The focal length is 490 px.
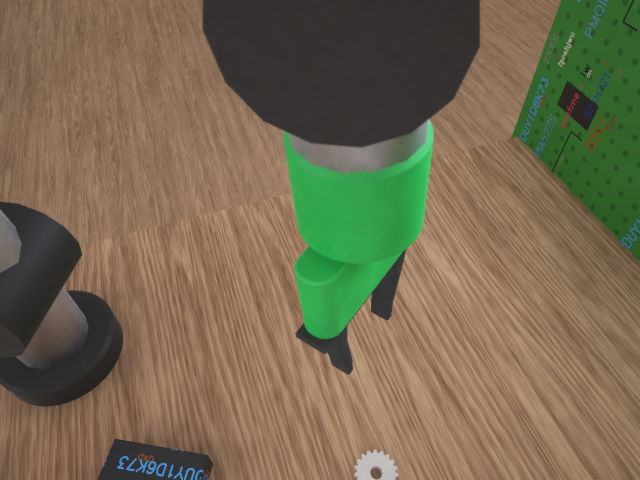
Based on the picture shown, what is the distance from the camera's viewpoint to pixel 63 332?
1.476 feet

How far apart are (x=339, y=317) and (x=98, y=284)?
39.2 cm

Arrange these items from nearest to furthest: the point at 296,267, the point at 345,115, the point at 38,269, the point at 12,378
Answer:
the point at 345,115 < the point at 296,267 < the point at 38,269 < the point at 12,378

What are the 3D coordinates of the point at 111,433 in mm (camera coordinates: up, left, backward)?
(-183, 197, -459)

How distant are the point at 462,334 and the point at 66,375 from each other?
1.310 ft

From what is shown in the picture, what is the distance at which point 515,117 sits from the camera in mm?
1970

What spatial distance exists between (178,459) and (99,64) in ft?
7.530

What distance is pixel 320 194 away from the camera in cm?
23.0

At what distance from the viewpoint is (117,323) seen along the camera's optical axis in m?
0.513

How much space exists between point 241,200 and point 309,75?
5.062 ft

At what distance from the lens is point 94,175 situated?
5.829 ft

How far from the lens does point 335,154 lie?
0.211 m

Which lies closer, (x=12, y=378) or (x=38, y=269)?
(x=38, y=269)

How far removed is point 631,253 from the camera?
590mm

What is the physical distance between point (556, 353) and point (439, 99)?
430mm

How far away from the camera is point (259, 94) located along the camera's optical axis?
0.178 meters

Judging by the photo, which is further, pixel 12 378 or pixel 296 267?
pixel 12 378

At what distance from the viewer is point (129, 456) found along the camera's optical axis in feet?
1.376

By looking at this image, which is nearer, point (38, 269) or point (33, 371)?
point (38, 269)

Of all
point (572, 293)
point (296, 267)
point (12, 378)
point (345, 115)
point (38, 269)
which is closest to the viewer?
point (345, 115)

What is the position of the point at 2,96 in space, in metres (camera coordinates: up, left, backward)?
(0.624, 1.380, -2.109)

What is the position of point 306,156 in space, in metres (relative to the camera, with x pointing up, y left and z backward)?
(0.038, 0.006, -0.223)
